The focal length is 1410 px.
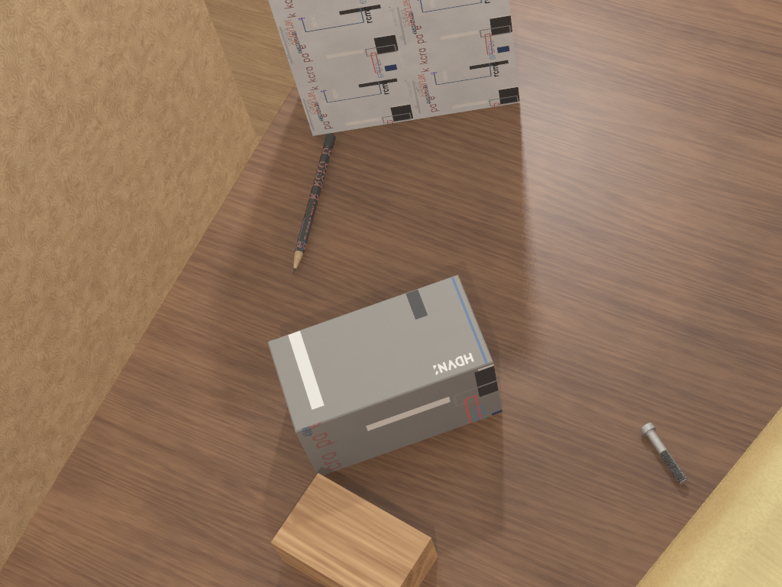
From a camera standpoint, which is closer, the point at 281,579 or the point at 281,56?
the point at 281,579

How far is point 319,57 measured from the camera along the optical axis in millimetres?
981

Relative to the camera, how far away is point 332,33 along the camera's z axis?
960 millimetres

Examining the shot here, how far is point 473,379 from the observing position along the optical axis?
87.6cm

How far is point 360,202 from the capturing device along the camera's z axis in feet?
3.363

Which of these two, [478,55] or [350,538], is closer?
[350,538]

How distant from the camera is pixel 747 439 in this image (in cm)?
89.7

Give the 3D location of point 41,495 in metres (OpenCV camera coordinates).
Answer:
(-0.377, 0.218, 1.524)

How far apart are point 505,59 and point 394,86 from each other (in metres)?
0.082

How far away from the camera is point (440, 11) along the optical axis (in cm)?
95.1

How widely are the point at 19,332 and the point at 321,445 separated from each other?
0.592 m

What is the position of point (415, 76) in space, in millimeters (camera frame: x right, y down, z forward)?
(17, -155, 1008)

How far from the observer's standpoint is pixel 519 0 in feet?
3.590

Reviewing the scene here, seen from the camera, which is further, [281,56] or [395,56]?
[281,56]

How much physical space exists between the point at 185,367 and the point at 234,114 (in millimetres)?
708

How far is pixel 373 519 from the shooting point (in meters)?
0.869

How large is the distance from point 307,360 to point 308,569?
12.9 cm
